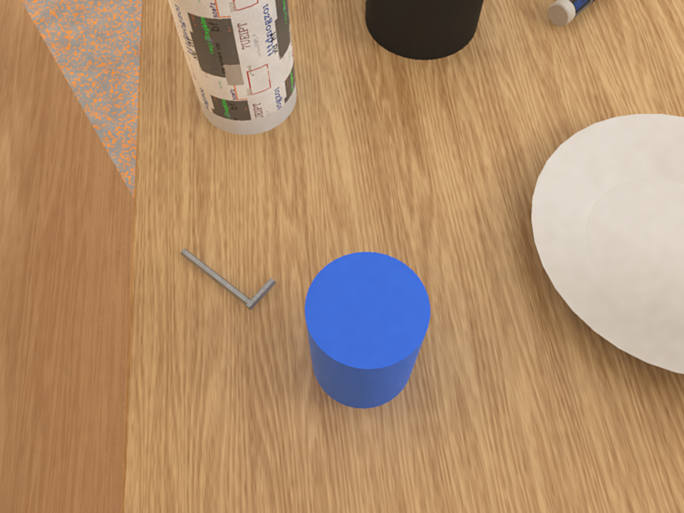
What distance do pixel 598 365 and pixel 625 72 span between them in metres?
0.22

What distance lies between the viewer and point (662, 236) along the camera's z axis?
37.6cm

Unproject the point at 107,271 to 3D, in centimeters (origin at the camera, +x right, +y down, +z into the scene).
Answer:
(-26.3, 1.7, 69.2)

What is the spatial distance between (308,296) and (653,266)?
8.61 inches

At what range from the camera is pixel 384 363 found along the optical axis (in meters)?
0.27

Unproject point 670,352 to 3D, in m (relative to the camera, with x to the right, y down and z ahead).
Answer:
(0.176, 0.051, 0.331)

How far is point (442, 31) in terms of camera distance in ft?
1.38

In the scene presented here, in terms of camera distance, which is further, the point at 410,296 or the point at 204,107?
the point at 204,107

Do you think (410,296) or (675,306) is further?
(675,306)

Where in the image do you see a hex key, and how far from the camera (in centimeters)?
(226, 284), 36.1 centimeters

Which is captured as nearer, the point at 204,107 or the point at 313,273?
the point at 313,273

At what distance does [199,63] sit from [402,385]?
0.715 feet

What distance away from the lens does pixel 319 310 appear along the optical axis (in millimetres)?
277

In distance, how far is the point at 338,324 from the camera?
27.4cm

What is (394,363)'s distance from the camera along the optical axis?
0.27 meters

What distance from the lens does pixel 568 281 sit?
0.35 meters

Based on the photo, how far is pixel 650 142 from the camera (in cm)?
39.5

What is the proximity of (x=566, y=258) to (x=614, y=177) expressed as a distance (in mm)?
75
